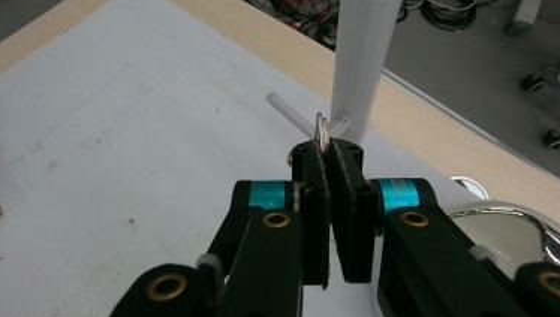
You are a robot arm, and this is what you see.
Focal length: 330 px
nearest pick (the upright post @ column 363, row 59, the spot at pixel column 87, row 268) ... the upright post @ column 363, row 59
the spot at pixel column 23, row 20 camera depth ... 157.0 centimeters
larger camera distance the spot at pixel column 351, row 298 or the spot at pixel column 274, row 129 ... the spot at pixel column 274, row 129
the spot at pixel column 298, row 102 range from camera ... 39.0 centimeters
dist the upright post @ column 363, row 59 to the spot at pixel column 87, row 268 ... 33.6 centimeters
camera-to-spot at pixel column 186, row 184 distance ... 35.7 centimeters
